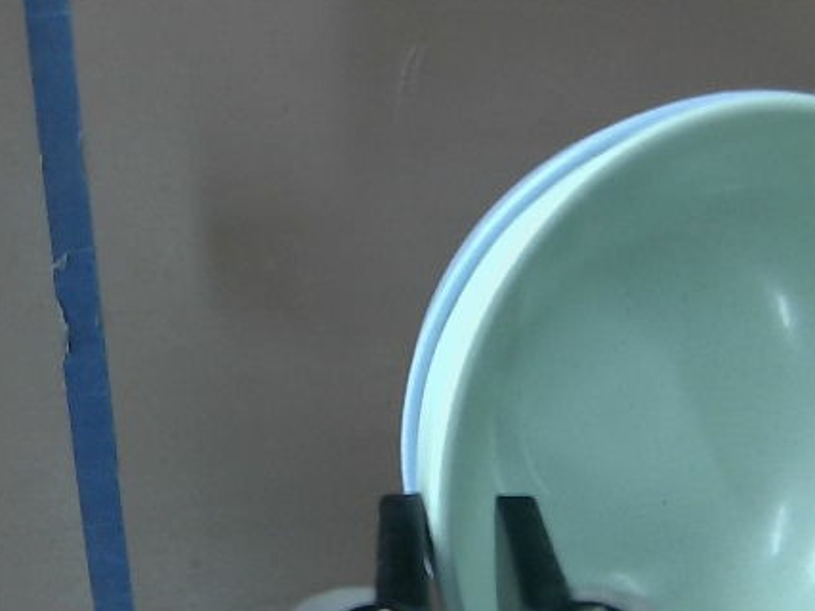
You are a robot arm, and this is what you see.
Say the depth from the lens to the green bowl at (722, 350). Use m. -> ~0.220 metres.
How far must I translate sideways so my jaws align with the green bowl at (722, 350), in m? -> 0.069 metres right.
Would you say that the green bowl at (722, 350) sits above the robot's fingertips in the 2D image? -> Yes.
